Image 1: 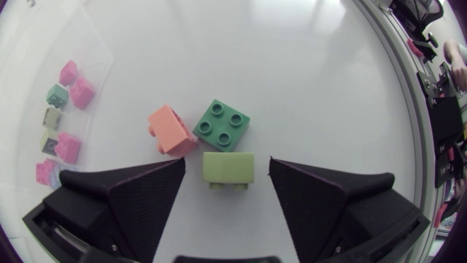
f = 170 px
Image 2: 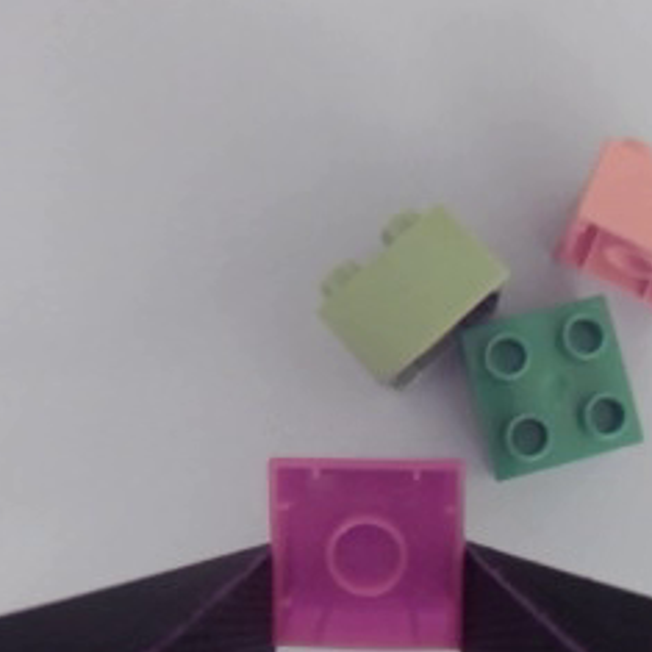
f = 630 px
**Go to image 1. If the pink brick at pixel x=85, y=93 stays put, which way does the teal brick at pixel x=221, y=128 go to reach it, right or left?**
Left

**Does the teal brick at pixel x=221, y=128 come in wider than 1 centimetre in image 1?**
Yes

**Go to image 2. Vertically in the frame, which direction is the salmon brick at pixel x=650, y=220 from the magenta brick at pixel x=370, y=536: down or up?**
Up

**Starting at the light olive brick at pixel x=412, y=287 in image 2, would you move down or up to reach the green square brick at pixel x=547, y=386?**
Down

